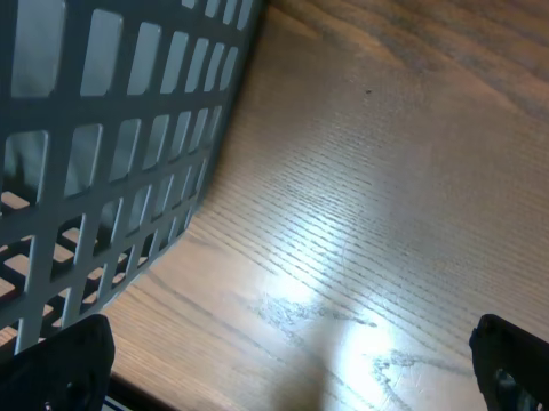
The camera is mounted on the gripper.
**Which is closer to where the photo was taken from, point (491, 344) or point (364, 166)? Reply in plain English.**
Going with point (491, 344).

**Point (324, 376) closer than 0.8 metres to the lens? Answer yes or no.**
yes

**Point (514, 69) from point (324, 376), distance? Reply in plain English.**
I get 0.273 metres.

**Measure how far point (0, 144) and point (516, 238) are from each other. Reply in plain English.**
Roughly 0.278 metres in a straight line.

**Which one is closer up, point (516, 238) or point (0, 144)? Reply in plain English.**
Point (0, 144) is closer.

